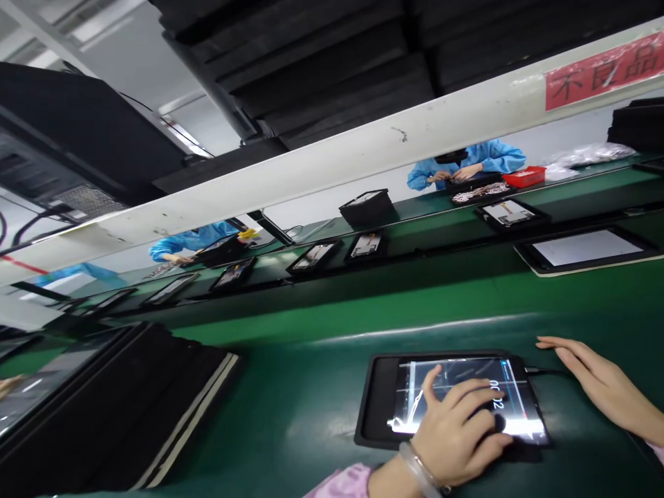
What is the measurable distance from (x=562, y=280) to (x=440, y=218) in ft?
1.67

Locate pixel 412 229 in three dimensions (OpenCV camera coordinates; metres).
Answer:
(0.303, -0.099, 0.780)

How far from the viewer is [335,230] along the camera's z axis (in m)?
1.15

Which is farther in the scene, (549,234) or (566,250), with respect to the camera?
(549,234)

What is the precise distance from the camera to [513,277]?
15.62 inches

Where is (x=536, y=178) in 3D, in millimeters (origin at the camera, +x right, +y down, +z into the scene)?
(798, -382, 653)

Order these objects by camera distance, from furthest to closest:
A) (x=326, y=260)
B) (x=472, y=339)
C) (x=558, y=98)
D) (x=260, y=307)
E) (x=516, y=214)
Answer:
(x=326, y=260) → (x=260, y=307) → (x=516, y=214) → (x=472, y=339) → (x=558, y=98)

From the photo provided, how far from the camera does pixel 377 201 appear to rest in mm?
1035

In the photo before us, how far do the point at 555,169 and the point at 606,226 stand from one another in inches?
19.84

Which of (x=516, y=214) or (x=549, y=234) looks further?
(x=516, y=214)

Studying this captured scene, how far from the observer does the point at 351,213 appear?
3.400 ft

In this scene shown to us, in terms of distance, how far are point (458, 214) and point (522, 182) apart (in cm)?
32.6

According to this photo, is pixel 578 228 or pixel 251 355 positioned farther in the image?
pixel 251 355

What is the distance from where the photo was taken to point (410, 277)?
0.55 metres

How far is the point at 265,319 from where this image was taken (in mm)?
724

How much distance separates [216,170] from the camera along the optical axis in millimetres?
273

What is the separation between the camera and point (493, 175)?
33.69 inches

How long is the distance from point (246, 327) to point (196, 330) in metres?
0.19

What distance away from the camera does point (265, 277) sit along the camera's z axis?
1065 millimetres

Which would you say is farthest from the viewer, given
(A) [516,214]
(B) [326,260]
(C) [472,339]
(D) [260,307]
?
(B) [326,260]

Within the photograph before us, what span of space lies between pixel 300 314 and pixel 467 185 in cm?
101.7

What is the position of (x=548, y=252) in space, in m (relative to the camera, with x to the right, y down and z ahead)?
(0.508, 0.012, 0.385)

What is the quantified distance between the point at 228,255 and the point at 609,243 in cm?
169.4
